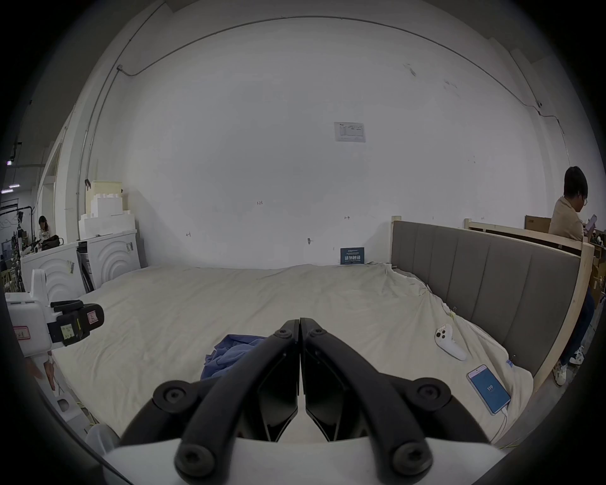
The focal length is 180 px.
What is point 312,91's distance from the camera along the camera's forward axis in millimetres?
1060

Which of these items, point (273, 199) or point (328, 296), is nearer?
point (328, 296)

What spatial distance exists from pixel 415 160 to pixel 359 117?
21.40 inches

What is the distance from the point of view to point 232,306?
26.65 inches

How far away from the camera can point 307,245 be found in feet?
4.141

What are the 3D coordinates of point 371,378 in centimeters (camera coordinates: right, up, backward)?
(2.5, -4.9, -5.0)

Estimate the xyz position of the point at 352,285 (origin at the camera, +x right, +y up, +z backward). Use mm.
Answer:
(239, -207, -844)

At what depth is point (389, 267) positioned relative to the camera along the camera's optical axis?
0.954 meters

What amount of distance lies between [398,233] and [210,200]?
4.422 ft

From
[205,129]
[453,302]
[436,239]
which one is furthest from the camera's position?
[205,129]

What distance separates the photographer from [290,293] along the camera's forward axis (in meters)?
0.799

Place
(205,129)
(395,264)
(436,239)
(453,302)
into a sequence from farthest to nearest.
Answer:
(205,129)
(395,264)
(436,239)
(453,302)

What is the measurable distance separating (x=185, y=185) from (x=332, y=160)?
3.843 feet

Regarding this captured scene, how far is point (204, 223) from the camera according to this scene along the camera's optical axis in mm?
1260

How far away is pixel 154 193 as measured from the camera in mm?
1229

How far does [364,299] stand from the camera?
69.6 cm

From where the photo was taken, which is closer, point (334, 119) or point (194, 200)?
point (334, 119)

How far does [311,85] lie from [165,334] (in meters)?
1.748

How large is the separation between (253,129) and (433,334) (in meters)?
1.541

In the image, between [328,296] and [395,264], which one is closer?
[328,296]

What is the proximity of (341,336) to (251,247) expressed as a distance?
0.965m

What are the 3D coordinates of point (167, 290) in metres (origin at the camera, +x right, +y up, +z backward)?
(-0.747, -0.259, -0.779)

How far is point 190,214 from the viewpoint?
1.252 m
